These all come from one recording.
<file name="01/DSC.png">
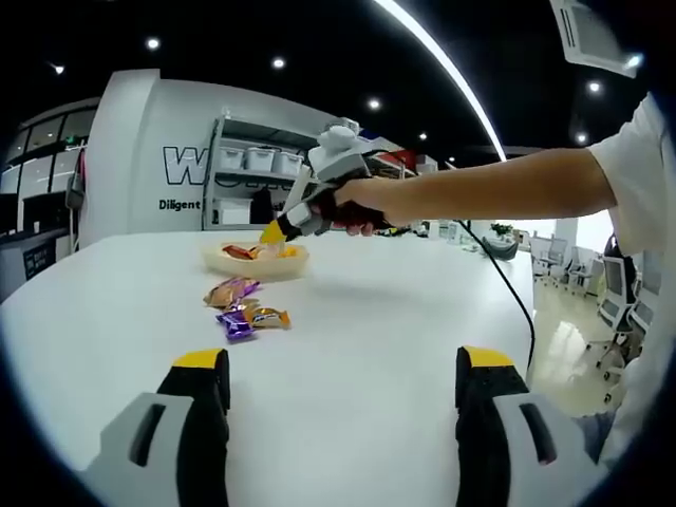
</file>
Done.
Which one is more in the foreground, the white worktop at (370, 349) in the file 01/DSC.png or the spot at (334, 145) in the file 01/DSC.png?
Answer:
white worktop at (370, 349) in the file 01/DSC.png
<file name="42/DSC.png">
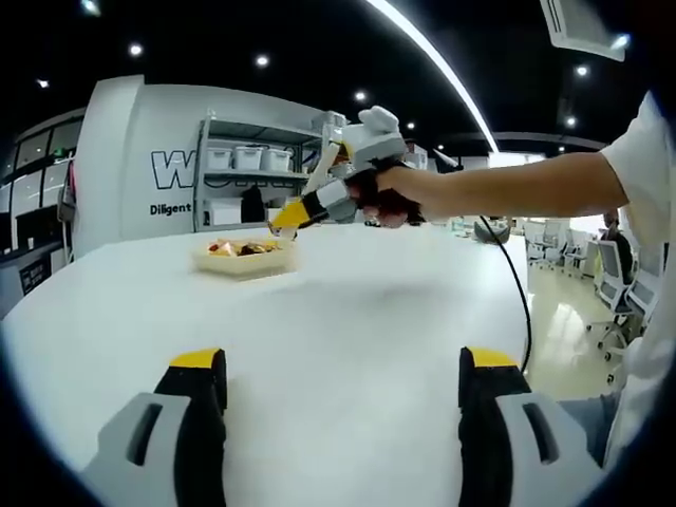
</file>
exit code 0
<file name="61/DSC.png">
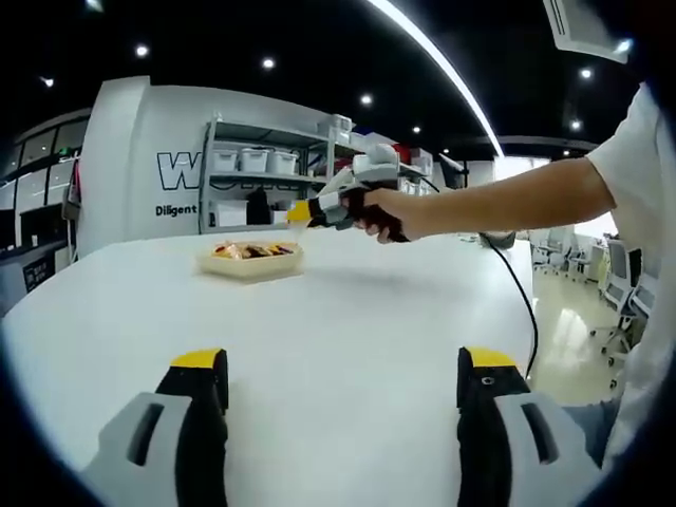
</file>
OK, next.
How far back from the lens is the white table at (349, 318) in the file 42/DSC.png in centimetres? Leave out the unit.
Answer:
22.1
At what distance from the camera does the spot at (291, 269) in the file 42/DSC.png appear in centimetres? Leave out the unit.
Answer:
39.3
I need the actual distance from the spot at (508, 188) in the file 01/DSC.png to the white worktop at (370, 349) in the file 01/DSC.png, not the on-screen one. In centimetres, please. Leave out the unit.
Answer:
22.6
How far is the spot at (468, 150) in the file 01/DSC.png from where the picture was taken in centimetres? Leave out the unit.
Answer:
433.1
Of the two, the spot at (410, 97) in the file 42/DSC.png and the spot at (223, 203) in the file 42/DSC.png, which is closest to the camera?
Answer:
spot at (223, 203) in the file 42/DSC.png
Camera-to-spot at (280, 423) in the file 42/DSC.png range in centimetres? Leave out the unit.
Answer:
8.9
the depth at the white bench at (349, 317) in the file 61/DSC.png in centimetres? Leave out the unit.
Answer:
23.1
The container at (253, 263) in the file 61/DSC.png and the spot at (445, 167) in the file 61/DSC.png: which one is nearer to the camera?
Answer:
container at (253, 263) in the file 61/DSC.png
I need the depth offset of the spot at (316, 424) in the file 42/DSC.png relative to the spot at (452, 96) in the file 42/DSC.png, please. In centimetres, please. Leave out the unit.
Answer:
-259.7
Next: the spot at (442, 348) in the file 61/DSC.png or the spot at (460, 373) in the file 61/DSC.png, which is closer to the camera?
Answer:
spot at (460, 373) in the file 61/DSC.png
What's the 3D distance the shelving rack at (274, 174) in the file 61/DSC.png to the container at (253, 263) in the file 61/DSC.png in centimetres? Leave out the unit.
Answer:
199.4
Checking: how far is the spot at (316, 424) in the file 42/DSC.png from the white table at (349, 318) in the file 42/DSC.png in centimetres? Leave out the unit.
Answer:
13.3
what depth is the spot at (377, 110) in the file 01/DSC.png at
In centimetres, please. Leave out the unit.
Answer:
345.5
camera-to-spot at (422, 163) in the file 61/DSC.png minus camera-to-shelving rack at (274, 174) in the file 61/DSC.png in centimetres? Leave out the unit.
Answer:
179.8
